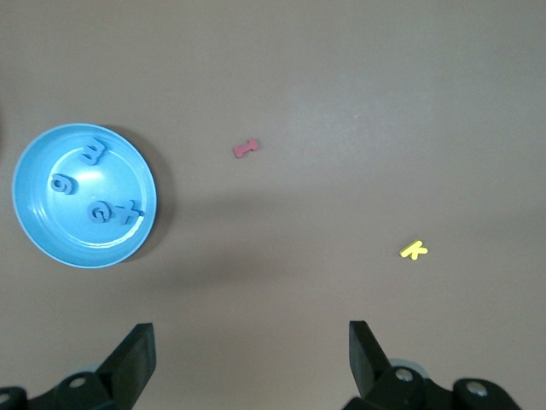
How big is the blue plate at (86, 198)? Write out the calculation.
Physical size ≈ 19.9 cm
Opposite edges: (31, 143), (138, 249)
Apparent size = √((138 − 31)² + (249 − 143)²) = 151 px
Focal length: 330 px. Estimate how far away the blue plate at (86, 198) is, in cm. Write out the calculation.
Distance from the camera = focal length × physical size / apparent size = 330 × 19.9 / 151 = 43.5 cm
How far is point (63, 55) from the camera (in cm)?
44.5
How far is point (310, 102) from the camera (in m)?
0.446
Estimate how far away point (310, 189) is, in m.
0.461
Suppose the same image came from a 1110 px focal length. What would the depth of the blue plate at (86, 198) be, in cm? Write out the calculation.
Distance from the camera = focal length × physical size / apparent size = 1110 × 19.9 / 151 = 146.3 cm
